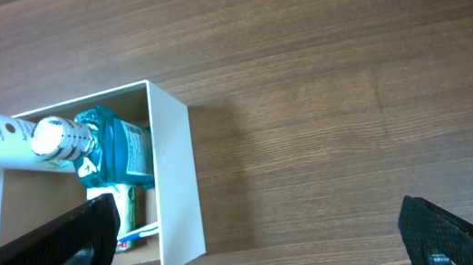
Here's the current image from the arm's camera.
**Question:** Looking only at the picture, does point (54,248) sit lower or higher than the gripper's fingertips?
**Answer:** Lower

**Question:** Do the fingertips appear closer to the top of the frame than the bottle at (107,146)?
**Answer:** Nope

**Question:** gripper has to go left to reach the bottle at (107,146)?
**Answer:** Yep

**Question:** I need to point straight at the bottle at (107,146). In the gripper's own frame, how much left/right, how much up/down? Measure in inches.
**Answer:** Left 5.7 inches, then down 2.9 inches

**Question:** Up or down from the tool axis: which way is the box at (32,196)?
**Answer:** Down

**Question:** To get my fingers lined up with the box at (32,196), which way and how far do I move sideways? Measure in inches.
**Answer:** Left 10.9 inches

